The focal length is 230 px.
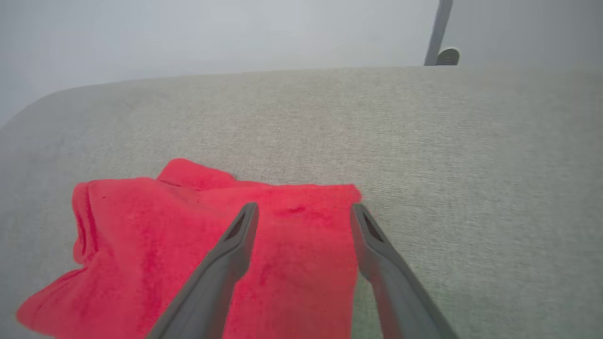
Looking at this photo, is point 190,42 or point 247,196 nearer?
point 247,196

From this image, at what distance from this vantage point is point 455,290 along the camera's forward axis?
149 mm

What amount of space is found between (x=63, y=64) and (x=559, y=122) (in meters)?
1.065

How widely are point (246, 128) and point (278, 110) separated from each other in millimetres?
44

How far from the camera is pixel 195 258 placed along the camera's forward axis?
14.4 centimetres

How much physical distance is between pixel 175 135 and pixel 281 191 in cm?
17.6

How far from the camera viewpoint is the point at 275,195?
175 millimetres

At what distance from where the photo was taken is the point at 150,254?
0.496ft

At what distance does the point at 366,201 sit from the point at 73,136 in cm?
41.0

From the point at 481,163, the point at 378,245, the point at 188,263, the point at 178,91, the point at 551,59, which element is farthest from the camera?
the point at 551,59

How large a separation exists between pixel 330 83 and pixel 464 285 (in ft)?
0.828

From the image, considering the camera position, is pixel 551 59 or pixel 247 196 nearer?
pixel 247 196

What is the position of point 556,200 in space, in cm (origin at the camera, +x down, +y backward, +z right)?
(2.5, -17.1, 19.8)

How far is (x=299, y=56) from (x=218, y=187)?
41.7 centimetres

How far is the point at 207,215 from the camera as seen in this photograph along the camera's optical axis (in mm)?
157

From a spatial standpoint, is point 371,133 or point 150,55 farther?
point 150,55

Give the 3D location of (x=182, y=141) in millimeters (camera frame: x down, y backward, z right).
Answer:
(-32, -267, -137)

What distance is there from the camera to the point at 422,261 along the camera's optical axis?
0.530 ft

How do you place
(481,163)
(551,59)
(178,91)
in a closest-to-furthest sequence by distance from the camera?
(481,163) → (178,91) → (551,59)

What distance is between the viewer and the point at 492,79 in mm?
266

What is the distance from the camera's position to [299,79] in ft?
1.049

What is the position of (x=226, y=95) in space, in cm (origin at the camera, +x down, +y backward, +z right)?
(-9.9, -31.5, -10.1)

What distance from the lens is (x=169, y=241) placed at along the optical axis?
0.502ft
